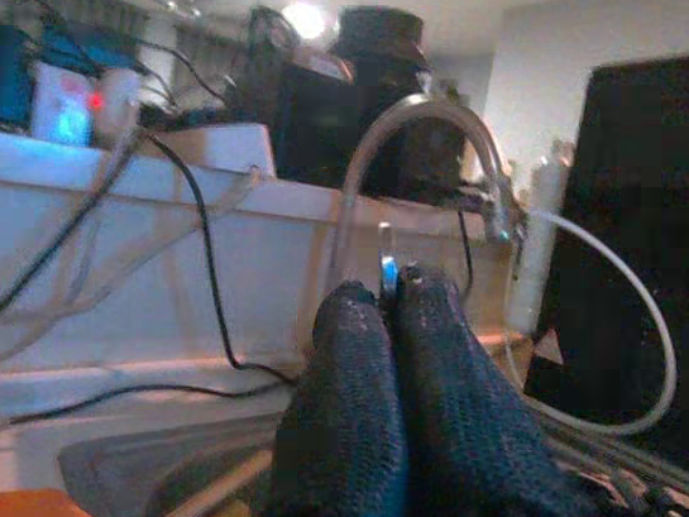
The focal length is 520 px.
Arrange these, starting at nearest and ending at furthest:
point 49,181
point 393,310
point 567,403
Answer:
point 393,310
point 49,181
point 567,403

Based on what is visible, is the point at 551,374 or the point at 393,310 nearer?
the point at 393,310

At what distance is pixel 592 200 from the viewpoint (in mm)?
623

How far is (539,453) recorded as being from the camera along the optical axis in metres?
0.060

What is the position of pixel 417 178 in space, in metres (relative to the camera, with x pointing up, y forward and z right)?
(0.107, 0.699, 0.100)

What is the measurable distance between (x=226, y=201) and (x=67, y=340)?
185 mm

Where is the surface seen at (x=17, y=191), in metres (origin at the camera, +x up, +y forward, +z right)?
(0.051, 0.391, -0.251)

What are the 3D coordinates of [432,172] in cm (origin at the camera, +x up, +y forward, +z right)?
(11.9, 71.8, 12.3)

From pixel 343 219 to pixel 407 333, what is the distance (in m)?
0.458

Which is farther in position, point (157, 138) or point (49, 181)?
point (157, 138)

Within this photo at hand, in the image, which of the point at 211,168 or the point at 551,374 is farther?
the point at 551,374

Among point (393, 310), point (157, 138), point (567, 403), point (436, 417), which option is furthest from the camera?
point (567, 403)

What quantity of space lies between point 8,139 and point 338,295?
38.0cm

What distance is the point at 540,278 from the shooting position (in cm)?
67.1

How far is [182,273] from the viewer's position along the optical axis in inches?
19.44

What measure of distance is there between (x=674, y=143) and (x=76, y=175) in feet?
1.944

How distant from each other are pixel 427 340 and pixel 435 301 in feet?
0.038

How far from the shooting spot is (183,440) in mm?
441

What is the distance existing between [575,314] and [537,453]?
63.4cm

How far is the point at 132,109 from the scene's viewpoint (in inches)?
16.54

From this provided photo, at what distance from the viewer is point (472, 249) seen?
71.7 centimetres

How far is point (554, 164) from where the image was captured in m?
0.671

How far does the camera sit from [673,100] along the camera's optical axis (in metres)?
0.559
